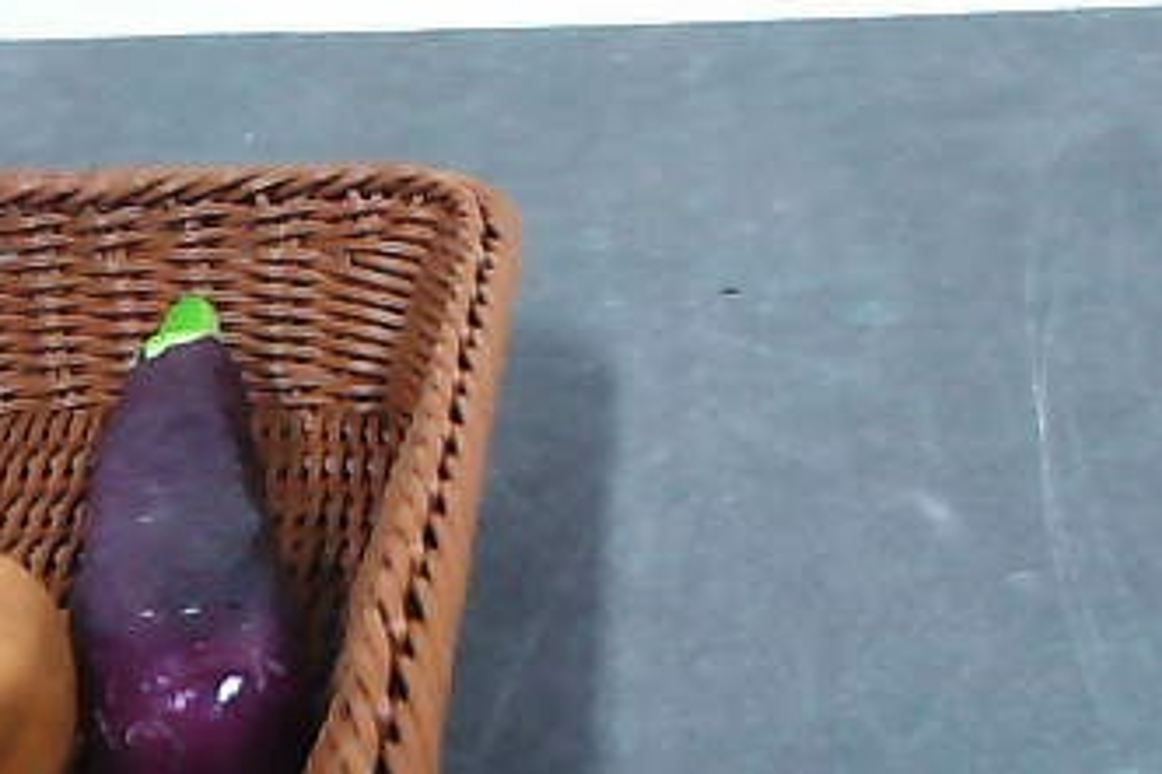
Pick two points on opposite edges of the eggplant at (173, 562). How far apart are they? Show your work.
Real size ≈ 3.5 cm
Opposite edges: (76, 576), (274, 549)
Apparent size = √((274 - 76)² + (576 - 549)²) = 200 px
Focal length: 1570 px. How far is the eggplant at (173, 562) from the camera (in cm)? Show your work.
Depth = focal length × real size / apparent size = 1570 × 3.5 / 200 = 27.5 cm
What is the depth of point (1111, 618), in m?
0.349
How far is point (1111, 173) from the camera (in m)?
0.556
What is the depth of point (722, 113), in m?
0.615
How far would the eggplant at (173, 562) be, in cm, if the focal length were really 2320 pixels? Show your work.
Depth = focal length × real size / apparent size = 2320 × 3.5 / 200 = 40.6 cm
